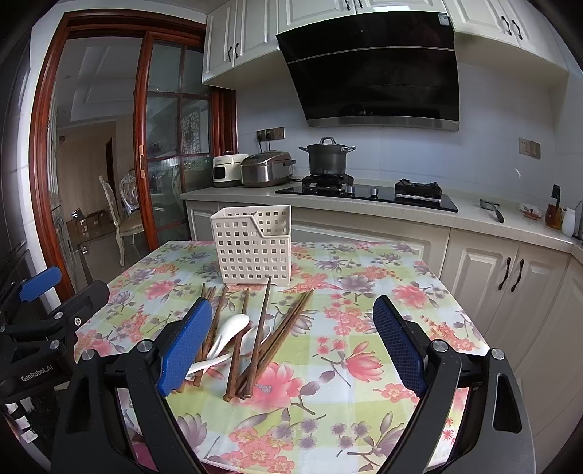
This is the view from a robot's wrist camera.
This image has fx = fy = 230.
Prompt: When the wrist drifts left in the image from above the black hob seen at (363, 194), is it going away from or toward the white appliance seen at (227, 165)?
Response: toward

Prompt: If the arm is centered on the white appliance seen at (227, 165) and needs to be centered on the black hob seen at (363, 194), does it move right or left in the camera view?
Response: right

